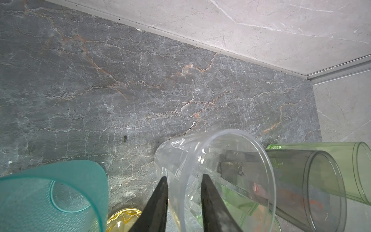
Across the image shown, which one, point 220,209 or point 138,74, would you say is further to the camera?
point 138,74

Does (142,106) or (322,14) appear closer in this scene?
(142,106)

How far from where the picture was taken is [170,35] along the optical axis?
9.76 inches

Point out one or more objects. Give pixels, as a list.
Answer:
- clear tumbler (200, 152)

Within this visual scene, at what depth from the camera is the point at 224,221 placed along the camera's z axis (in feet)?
0.199

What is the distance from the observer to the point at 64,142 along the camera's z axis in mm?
160

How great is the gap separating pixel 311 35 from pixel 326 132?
0.369 meters

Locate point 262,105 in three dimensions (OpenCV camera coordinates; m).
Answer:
(0.195, -0.011, 0.328)

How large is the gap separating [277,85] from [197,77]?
0.265 m

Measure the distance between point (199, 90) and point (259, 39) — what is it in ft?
0.597

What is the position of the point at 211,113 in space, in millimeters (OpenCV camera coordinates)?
(52, 5, 259)

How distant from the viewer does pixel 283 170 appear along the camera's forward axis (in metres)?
0.145

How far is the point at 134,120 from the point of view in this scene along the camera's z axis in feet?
0.648

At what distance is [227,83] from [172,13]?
0.167 metres

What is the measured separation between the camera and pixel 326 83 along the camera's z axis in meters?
0.468

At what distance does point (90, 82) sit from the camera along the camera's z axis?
181 millimetres

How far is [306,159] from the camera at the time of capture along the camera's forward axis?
0.134 meters

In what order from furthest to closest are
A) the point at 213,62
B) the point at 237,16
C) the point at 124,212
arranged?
the point at 213,62
the point at 237,16
the point at 124,212
